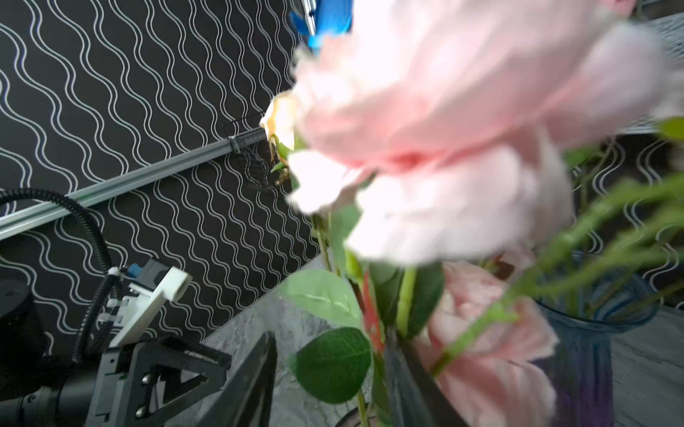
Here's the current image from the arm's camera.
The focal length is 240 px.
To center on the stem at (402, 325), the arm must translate right.
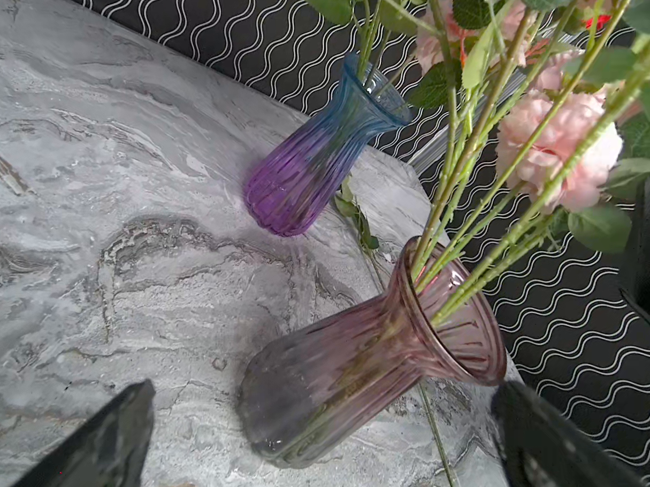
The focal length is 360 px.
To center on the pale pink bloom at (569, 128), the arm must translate right.
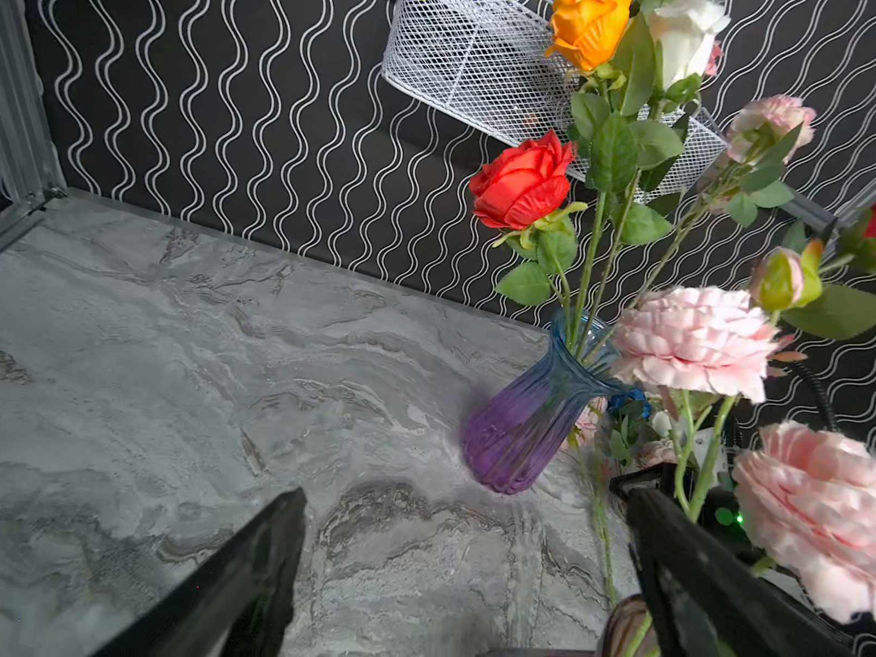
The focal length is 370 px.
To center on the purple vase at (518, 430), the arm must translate right.
